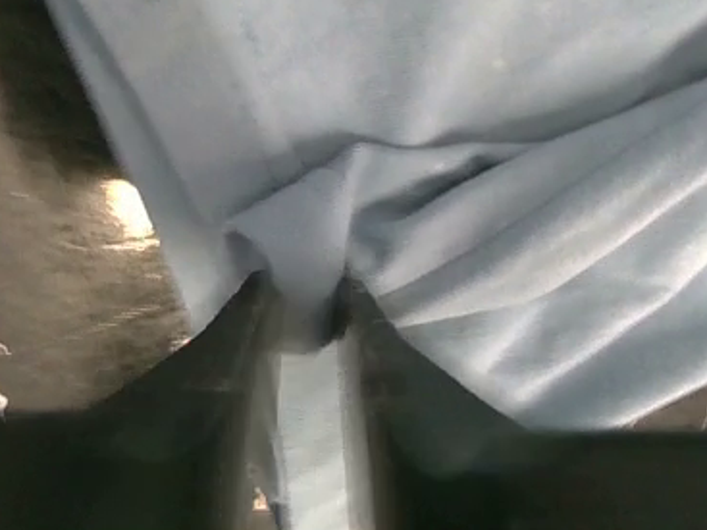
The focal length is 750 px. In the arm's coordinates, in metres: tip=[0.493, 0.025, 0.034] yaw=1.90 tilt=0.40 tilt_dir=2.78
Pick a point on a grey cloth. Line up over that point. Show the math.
Grey cloth: at (530, 26)
Going straight down, the gripper lands at: (299, 269)
Error right in the picture ~ 0.048 m
Error up in the picture ~ 0.046 m
Picture right, in the arm's axes = (cos(yaw), sin(yaw)) = (cos(1.90), sin(1.90)) = (-0.323, 0.946)
Picture up, in the arm's axes = (-sin(yaw), cos(yaw)) = (-0.946, -0.323)
Move = error right * picture right + error up * picture up = 0.048 * (-0.323, 0.946) + 0.046 * (-0.946, -0.323) = (-0.059, 0.031) m
Goal = tip + move = (0.493, 0.025) + (-0.059, 0.031) = (0.434, 0.056) m
Length of the move = sqrt((-0.059)**2 + 0.031**2) = 0.067 m
Already lined up (within 0.02 m)? 0.067 >= 0.02, so no
